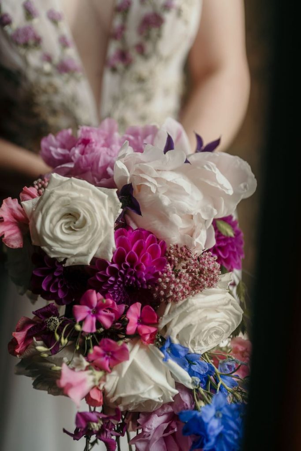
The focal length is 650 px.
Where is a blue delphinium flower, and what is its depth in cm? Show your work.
Position in the image: (187, 361)
Opposite edges: (164, 344), (211, 375)
Size in the image = √((211 − 164)² + (375 − 344)²) = 56 px
Real size ≈ 3.9 cm
Depth = focal length × real size / size in the image = 650 × 3.9 / 56 = 45.3 cm
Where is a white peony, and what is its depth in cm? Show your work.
Position in the image: (183, 191)
Opposite edges: (115, 182), (249, 195)
Size in the image = √((249 − 115)² + (195 − 182)²) = 135 px
Real size ≈ 9.6 cm
Depth = focal length × real size / size in the image = 650 × 9.6 / 135 = 46.2 cm
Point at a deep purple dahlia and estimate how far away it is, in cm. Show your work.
Position in the image: (130, 266)
Opposite edges: (104, 295), (154, 237)
Size in the image = √((154 − 104)² + (295 − 237)²) = 77 px
Real size ≈ 5.3 cm
Depth = focal length × real size / size in the image = 650 × 5.3 / 77 = 44.7 cm
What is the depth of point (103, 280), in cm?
44.2
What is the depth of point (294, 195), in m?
0.354
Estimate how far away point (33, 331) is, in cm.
44.8
